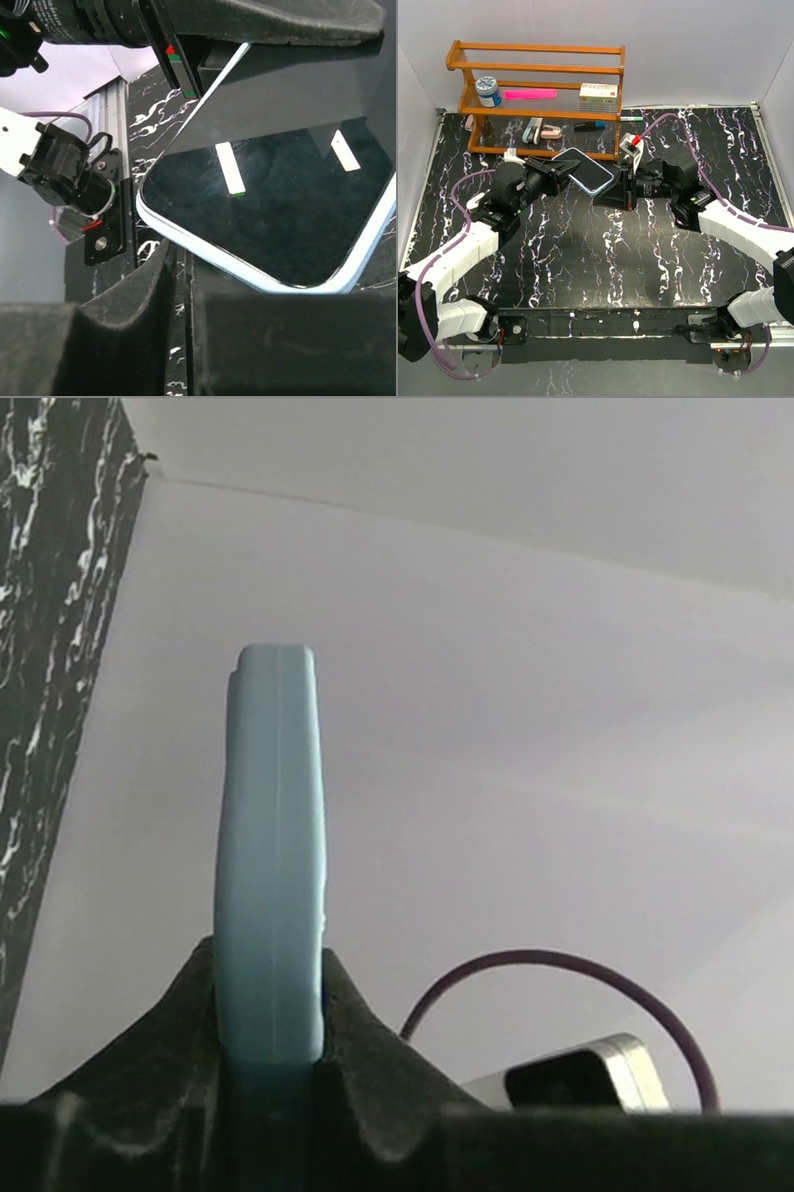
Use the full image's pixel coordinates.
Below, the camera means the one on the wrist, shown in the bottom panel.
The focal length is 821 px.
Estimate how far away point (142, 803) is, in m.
0.801
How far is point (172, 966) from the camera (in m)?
0.784
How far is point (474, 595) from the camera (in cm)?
81.2
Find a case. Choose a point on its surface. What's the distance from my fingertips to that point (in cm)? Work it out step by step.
Where the fingertips would meet: at (270, 956), depth ≈ 14.9 cm
Case: at (275, 833), depth ≈ 10.1 cm
Ahead = object depth - fingertip depth = 10.1 - 14.9 = -4.8 cm
Right of the fingertips ≈ 0.1 cm
Down from the fingertips ≈ -2.1 cm
Straight-line distance = √(ahead² + right² + down²) = √((-4.8)² + 0.1² + (-2.1)²) = 5.2 cm
